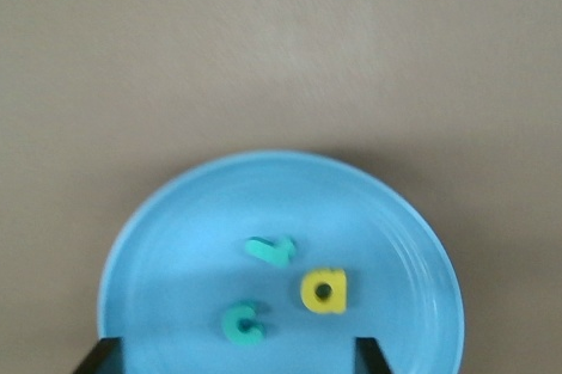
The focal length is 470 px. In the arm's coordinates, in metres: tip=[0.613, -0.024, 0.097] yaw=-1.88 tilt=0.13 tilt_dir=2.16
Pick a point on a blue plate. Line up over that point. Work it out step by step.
Blue plate: pixel (383, 245)
Spot straight below the gripper: (264, 256)
Error right in the image ≈ 0.065 m
Error up in the image ≈ 0.006 m
Image right, in the arm's axes = (cos(yaw), sin(yaw)) = (cos(-1.88), sin(-1.88)) = (-0.304, -0.953)
Image up, in the arm's axes = (-sin(yaw), cos(yaw)) = (0.953, -0.304)
Move = error right · image right + error up · image up = 0.065 · (-0.304, -0.953) + 0.006 · (0.953, -0.304) = (-0.014, -0.064) m
Goal = tip + move = (0.613, -0.024) + (-0.014, -0.064) = (0.599, -0.088) m
Distance to move = √((-0.014)² + (-0.064)²) = 0.066 m
Already lined up (within 0.02 m)? 0.066 ≥ 0.02, so no
